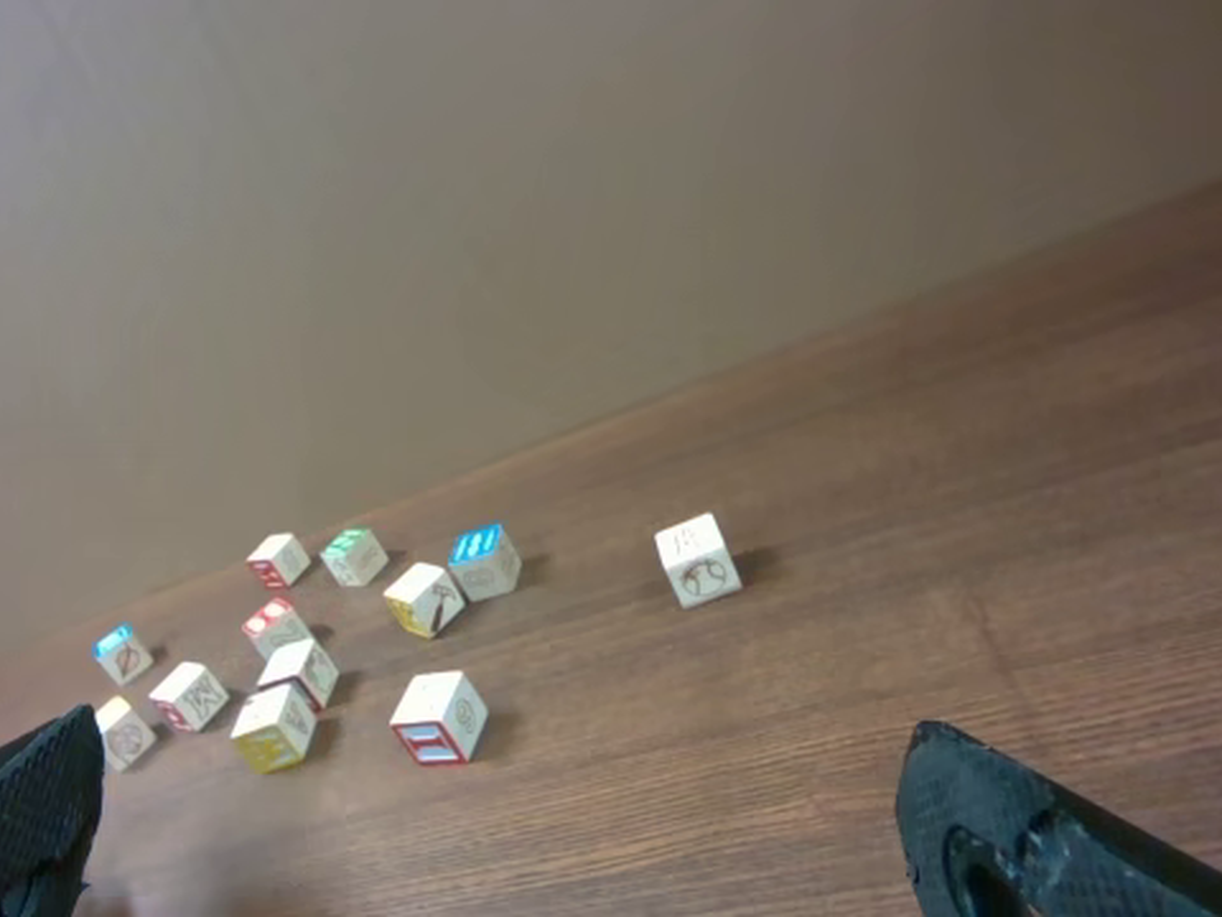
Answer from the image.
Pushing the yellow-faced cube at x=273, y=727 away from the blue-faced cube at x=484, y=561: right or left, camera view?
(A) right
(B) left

B

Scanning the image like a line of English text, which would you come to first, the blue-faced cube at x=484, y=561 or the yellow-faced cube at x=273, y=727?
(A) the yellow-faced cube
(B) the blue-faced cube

A

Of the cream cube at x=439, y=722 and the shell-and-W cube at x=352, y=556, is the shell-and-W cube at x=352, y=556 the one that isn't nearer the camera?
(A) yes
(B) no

A

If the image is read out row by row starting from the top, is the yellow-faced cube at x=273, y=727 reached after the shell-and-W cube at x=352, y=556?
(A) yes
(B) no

A

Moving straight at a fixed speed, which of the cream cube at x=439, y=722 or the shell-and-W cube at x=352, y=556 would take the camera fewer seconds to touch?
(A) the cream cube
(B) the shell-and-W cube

A

